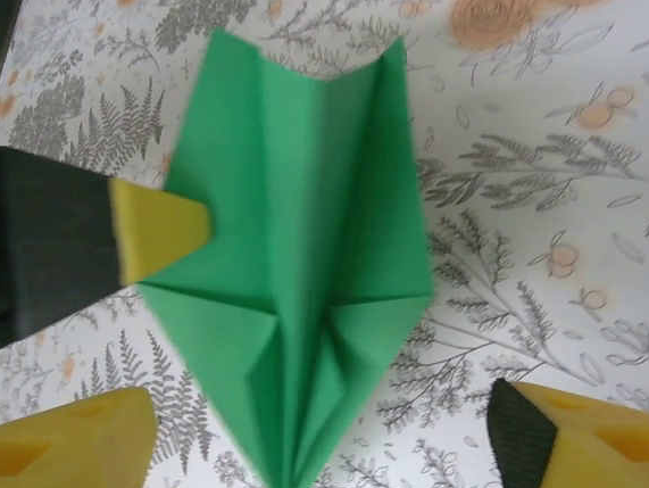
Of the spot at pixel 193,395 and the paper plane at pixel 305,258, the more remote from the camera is the spot at pixel 193,395.
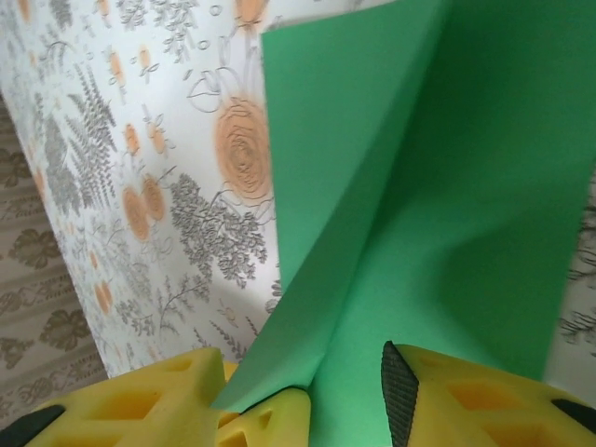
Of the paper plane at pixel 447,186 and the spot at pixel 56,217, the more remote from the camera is the spot at pixel 56,217.
